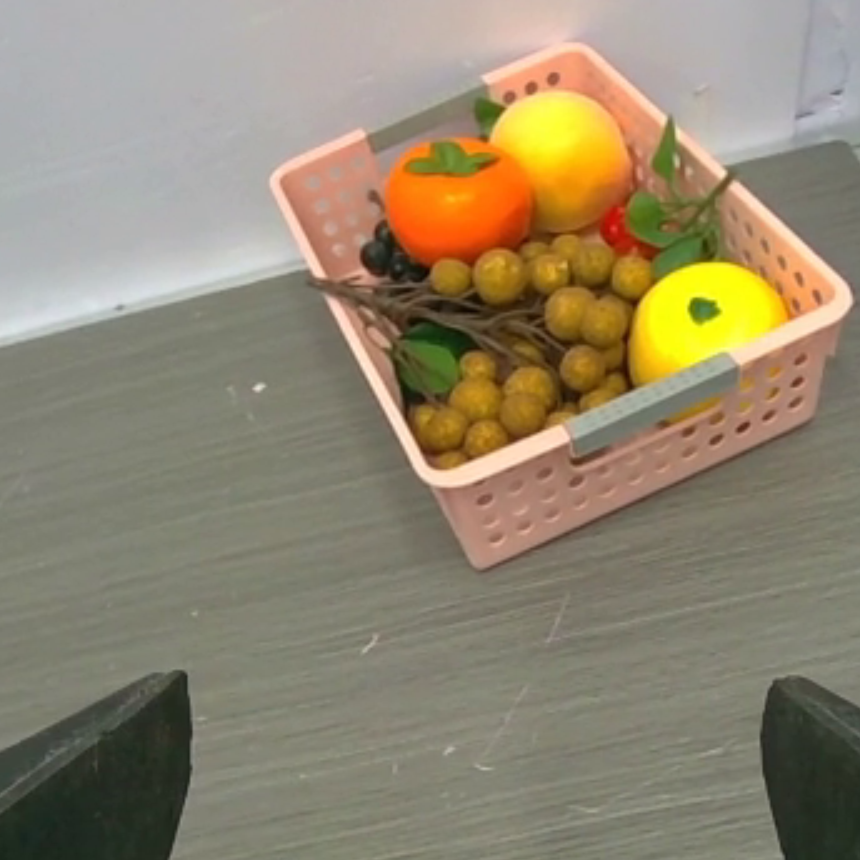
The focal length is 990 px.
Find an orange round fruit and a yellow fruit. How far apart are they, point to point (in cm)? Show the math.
Orange round fruit: pixel (458, 198), depth ≈ 51.3 cm
Yellow fruit: pixel (558, 131), depth ≈ 54.2 cm
Difference in the image plane ≈ 7.3 cm
Depth difference = 54.2 - 51.3 = 2.9 cm
Straight-line distance = √(difference in the image plane² + depth difference²) = √(7.3² + 2.9²) = 7.9 cm
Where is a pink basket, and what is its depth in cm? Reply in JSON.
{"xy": [563, 478], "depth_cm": 44.9}
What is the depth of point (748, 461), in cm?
49.4
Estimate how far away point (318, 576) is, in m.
0.51
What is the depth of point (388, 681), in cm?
46.5
